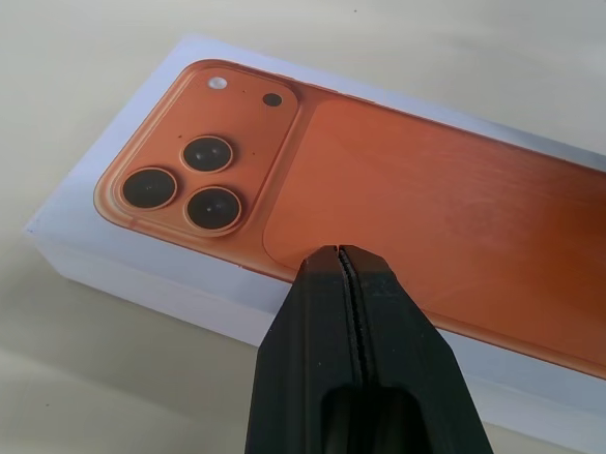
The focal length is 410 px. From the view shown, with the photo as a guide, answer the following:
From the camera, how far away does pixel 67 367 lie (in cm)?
11.3

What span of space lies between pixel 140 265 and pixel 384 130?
0.270 feet

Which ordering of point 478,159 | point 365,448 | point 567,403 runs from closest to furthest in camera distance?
point 365,448, point 567,403, point 478,159

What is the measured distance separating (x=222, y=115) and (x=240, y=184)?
27mm

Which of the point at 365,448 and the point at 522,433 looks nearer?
the point at 365,448

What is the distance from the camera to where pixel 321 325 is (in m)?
0.065

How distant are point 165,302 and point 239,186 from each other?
0.038m

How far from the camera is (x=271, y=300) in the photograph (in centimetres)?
9.4

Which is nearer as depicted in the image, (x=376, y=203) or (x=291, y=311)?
(x=291, y=311)

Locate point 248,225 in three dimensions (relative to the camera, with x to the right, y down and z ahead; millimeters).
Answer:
(-15, 0, 109)

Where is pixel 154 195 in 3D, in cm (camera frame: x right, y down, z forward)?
(-4.0, -0.8, 11.0)

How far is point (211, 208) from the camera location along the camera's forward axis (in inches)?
4.33

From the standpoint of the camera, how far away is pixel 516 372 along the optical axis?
9.2cm

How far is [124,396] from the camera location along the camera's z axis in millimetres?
109

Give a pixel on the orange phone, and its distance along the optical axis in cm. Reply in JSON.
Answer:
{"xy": [435, 200], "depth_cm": 11.9}

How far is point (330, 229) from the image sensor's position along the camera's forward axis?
0.368ft

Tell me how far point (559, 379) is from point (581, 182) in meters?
0.068

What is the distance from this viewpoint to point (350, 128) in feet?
0.423
